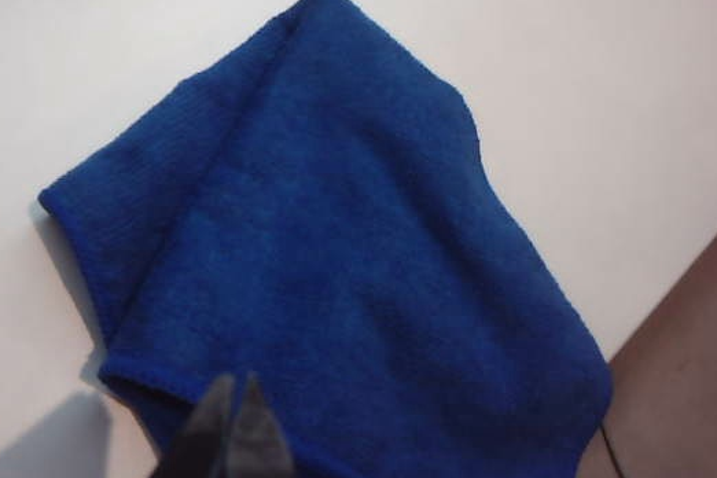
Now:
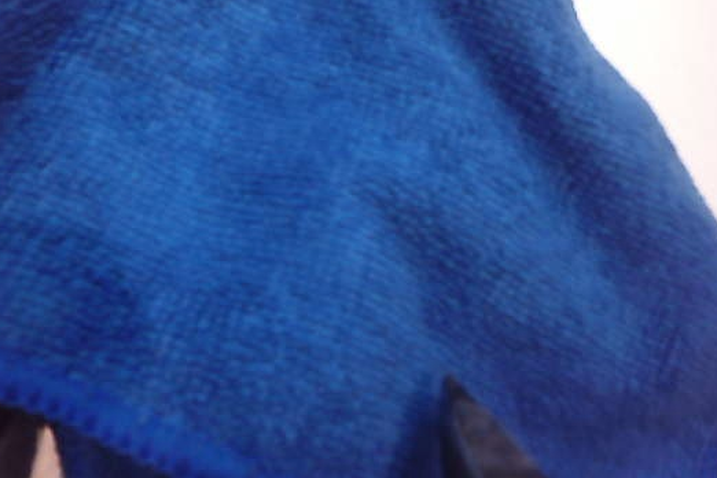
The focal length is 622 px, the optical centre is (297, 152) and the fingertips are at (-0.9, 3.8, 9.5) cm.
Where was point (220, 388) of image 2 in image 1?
[279, 397]
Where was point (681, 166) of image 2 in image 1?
[543, 275]
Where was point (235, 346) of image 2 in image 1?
[285, 375]
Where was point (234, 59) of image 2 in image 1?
[280, 213]
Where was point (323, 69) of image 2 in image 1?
[330, 219]
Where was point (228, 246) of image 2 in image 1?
[279, 320]
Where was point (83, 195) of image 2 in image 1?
[206, 289]
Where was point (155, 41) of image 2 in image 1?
[239, 203]
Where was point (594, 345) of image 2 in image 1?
[488, 383]
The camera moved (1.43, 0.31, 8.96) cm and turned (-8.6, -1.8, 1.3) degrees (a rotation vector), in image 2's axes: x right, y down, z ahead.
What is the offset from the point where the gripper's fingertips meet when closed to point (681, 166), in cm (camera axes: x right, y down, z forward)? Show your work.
In image 1: (543, 275)
Lens distortion: small
With the camera's turn undone = (543, 275) rotated by (8.6, 1.8, -1.3) degrees = (563, 175)
Parallax in x = 563 - 681 = -118 px
Pixels from centre = 563 - 297 = 266 px
Depth = (focal length · move right - pixels from centre · move ahead) / parallax = (622 · 1.43 - 266 · 8.96) / (-118) = (889.46 - 2383.36) / (-118) = -1493.9 / (-118) = 12.7 cm
Right of the camera = (x - centre x) · depth / focal length = (681 - 297) · 12.7 / 622 = 7.8 cm
Down from the camera = (y - centre y) · depth / focal length = (166 - 152) · 12.7 / 622 = 0.3 cm
Offset = (right, down, depth) - fingertips = (7.8, 0.3, 12.7) - (-0.9, 3.8, 9.5) = (8.7, -3.5, 3.2) cm
Would closing now pinch that exact spot? no
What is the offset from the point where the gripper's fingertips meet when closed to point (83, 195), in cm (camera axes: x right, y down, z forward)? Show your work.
In image 1: (206, 289)
Lens distortion: small
With the camera's turn undone = (206, 289) rotated by (8.6, 1.8, -1.3) degrees = (230, 195)
Parallax in x = 230 - 83 = 147 px
Pixels from centre = 230 - 297 = -67 px
Depth = (focal length · move right - pixels from centre · move ahead) / parallax = (622 · 1.43 - (-67) · 8.96) / 147 = (889.46 - (-600.32)) / 147 = 1489.78 / 147 = 10.1 cm
Right of the camera = (x - centre x) · depth / focal length = (83 - 297) · 10.1 / 622 = -3.5 cm
Down from the camera = (y - centre y) · depth / focal length = (195 - 152) · 10.1 / 622 = 0.7 cm
Offset = (right, down, depth) - fingertips = (-3.5, 0.7, 10.1) - (-0.9, 3.8, 9.5) = (-2.6, -3.1, 0.6) cm
Would closing now pinch that exact spot? no
